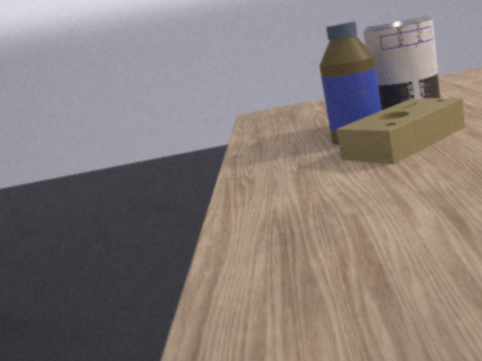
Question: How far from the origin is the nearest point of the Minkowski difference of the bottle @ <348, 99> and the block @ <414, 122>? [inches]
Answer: roughly 0.3 inches

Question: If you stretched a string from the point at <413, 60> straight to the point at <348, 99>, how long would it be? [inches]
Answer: roughly 3.4 inches

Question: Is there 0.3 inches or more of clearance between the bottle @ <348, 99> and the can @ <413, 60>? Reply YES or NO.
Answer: YES

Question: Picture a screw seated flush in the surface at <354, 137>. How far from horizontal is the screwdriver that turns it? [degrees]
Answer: roughly 1°

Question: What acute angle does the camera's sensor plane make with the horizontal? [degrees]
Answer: roughly 74°

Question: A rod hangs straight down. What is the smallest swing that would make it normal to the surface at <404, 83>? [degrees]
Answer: roughly 90°

